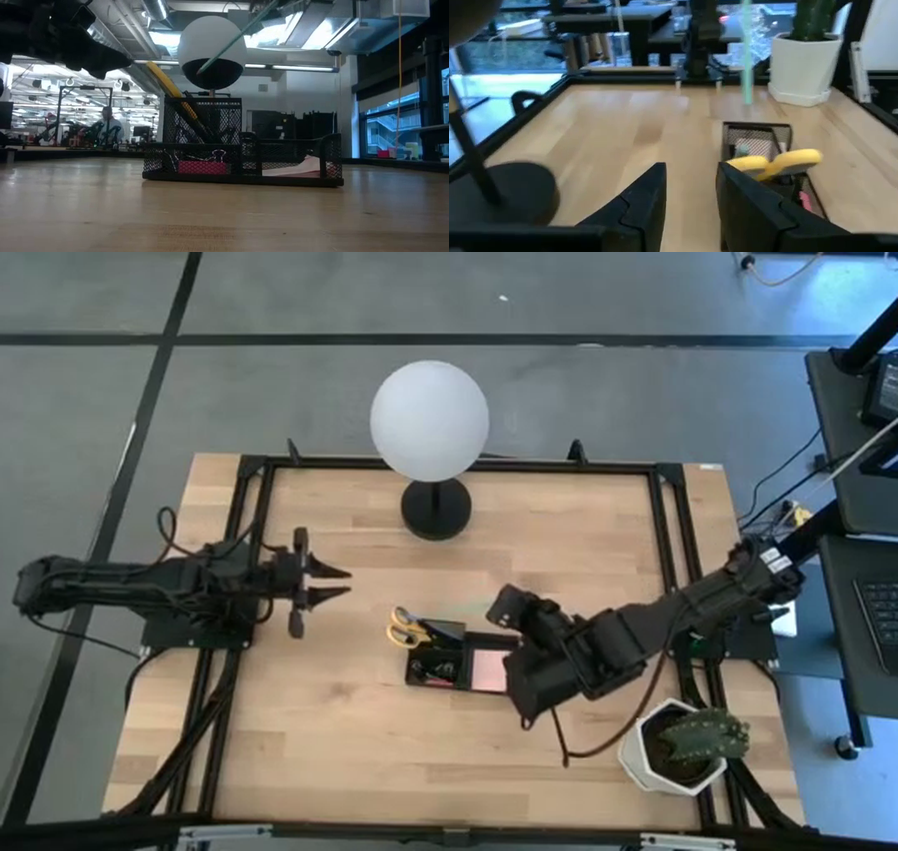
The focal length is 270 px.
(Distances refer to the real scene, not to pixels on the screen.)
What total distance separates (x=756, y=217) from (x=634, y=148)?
1.331 ft

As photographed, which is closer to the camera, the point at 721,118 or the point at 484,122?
the point at 721,118

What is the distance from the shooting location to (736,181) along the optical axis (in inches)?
3.38

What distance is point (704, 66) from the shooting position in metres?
0.720

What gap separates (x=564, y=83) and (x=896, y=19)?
83.2 cm

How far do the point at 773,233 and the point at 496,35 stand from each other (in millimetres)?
2255

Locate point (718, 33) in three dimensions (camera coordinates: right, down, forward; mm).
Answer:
(109, -228, 659)

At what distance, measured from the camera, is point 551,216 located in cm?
31.9

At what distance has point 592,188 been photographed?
0.373 m

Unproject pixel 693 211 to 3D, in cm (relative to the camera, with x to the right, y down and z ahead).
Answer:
(2.4, 10.9, 33.8)

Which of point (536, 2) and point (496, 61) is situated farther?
point (496, 61)

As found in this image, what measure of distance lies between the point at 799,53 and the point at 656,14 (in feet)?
2.168

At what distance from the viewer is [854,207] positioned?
0.342 metres

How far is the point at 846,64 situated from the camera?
67.1cm

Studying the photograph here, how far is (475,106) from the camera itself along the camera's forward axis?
2530 mm

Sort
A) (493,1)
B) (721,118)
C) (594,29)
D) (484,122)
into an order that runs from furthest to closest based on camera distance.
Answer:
(484,122)
(594,29)
(721,118)
(493,1)

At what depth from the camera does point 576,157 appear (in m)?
0.440

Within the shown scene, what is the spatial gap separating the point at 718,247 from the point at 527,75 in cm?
375.1

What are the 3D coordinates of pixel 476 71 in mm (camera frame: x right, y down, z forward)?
(-2577, -721, 3347)

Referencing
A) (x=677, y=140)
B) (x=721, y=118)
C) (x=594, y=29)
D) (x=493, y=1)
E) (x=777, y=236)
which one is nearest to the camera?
(x=777, y=236)

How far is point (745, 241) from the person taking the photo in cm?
7.7

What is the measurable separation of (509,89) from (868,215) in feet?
11.274

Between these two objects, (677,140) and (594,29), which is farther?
(594,29)
